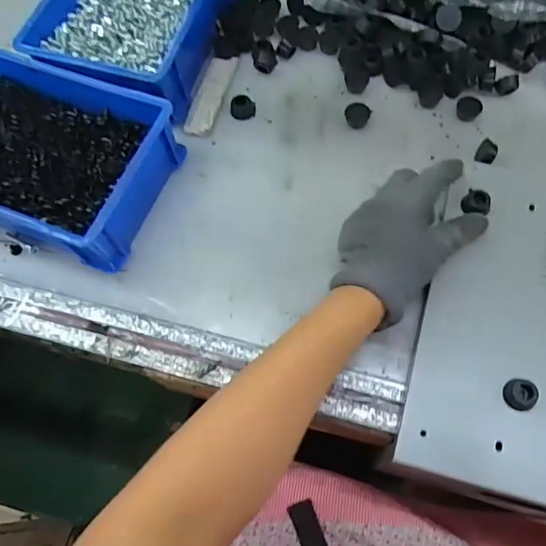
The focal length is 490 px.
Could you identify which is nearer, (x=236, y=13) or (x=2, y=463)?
(x=236, y=13)

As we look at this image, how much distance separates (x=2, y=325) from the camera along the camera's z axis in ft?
1.426

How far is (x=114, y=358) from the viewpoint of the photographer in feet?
1.343

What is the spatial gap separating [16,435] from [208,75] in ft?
3.483

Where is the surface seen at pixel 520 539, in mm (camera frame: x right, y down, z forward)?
(264, 285, 484)

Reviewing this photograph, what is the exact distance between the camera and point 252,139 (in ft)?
1.575

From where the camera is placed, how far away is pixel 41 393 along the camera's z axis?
1.224 meters

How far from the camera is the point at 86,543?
0.261 m

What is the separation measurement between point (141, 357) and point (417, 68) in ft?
1.219

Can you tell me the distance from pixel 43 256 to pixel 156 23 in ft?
0.830

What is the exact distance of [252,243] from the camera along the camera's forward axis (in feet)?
1.436

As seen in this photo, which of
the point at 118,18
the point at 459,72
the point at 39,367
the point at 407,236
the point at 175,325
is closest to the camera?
the point at 407,236

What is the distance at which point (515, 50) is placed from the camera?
1.521 ft

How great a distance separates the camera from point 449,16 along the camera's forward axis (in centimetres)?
46.8

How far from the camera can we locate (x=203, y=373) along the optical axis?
0.396 m

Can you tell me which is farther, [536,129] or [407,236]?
[536,129]

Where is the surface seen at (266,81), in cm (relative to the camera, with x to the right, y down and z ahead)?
(-0.5, -19.5, 50.6)

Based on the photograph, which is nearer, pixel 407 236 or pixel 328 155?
pixel 407 236

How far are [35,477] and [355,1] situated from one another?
125.7 centimetres

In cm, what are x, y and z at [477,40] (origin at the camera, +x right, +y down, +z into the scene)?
(20.2, -23.0, 46.9)

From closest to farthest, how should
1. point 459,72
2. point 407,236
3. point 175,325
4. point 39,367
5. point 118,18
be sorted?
point 407,236 < point 175,325 < point 459,72 < point 118,18 < point 39,367

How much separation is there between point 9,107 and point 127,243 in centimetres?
17.9

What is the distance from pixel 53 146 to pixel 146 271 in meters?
0.144
